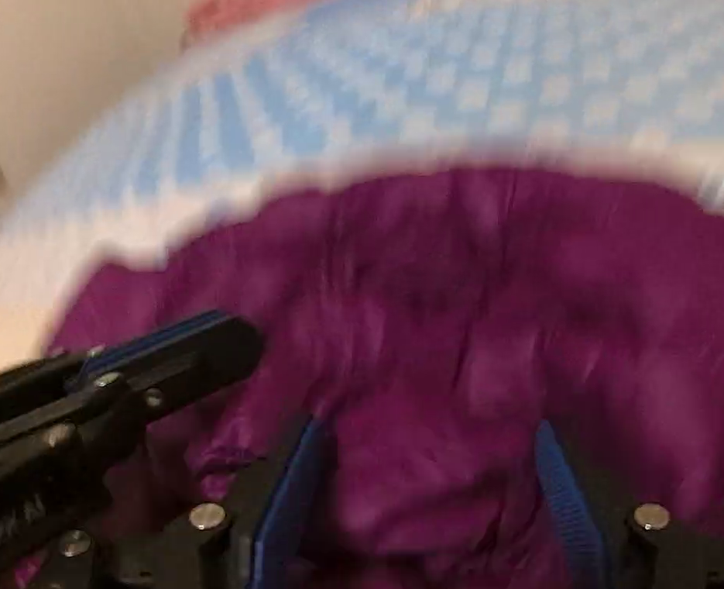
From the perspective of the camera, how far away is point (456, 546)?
0.104 metres

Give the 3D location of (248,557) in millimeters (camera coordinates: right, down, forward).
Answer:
(-20, 42, 68)

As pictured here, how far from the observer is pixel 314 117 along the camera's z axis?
0.420 metres

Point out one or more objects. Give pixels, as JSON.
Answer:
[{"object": "purple quilted jacket", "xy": [592, 357]}]

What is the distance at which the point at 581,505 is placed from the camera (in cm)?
7.3

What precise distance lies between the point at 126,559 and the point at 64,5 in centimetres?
205.4

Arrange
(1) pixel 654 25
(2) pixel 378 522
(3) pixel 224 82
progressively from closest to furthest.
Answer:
(2) pixel 378 522 → (1) pixel 654 25 → (3) pixel 224 82

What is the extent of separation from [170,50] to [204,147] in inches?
63.58

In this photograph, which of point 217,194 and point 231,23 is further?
point 231,23

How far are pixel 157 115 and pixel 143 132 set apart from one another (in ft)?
0.188

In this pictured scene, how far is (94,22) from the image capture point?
146.7 centimetres

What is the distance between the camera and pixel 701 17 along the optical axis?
1.159ft

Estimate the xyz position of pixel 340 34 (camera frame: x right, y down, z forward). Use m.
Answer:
(-0.041, -0.374, 0.619)

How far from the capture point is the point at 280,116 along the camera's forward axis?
45.4 centimetres

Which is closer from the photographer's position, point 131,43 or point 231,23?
point 231,23

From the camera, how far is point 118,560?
0.227 ft

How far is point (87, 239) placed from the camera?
0.453 m

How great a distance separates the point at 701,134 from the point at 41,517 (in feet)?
1.184
